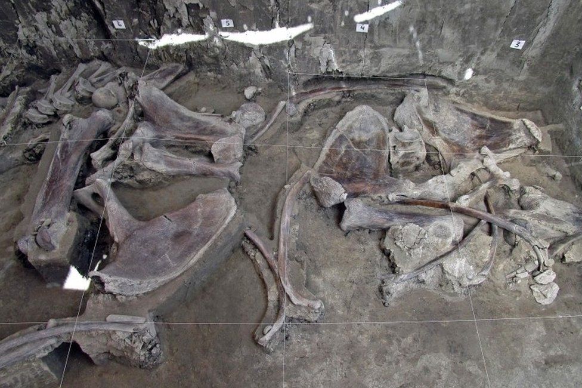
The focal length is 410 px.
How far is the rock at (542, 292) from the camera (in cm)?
360.7
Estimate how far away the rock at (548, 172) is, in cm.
444.9
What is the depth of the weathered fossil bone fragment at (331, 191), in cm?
380.7
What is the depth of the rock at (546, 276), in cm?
360.9
